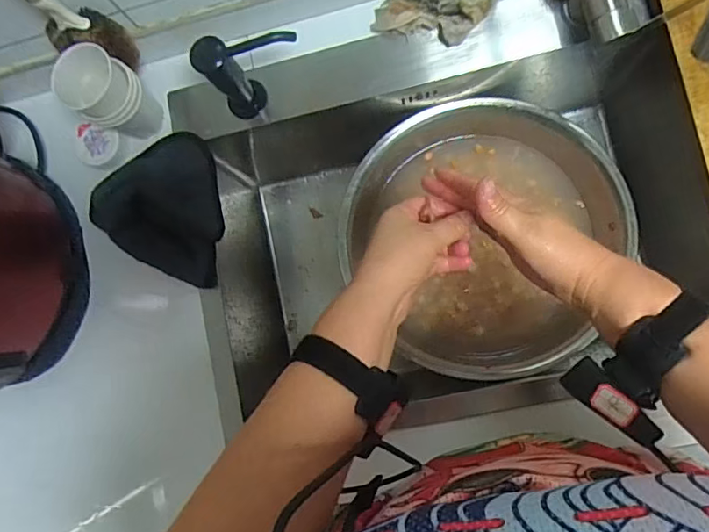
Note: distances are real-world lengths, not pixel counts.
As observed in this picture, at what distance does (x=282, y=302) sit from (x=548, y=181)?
0.403 m

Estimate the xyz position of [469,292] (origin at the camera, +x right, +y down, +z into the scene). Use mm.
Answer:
(150, 35, 683)

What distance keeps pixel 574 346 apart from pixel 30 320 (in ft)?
1.887

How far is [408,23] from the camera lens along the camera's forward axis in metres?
0.572

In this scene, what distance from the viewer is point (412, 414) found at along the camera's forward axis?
668 mm

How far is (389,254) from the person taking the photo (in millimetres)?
396

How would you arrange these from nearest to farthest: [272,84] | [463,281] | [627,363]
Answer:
[627,363]
[463,281]
[272,84]

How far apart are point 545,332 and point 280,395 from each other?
413mm

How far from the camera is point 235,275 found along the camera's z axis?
2.152ft

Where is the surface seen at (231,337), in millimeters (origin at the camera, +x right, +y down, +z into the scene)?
(-143, 83, 606)

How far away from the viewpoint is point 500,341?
2.186ft

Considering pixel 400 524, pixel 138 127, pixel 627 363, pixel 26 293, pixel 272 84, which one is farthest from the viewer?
pixel 272 84

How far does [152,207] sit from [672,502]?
0.515 meters

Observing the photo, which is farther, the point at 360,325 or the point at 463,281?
the point at 463,281

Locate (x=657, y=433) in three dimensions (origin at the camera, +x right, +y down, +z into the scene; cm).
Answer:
(20.7, 11.4, 35.8)

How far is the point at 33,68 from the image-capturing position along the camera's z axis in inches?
23.97

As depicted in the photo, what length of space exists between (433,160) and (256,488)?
50.5cm

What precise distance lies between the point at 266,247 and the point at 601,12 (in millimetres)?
500

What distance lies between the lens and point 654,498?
19.9 centimetres

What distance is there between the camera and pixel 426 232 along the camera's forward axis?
1.357ft

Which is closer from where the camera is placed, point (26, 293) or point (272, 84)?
point (26, 293)

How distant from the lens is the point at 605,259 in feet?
1.221

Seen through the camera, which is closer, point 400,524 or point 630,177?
point 400,524
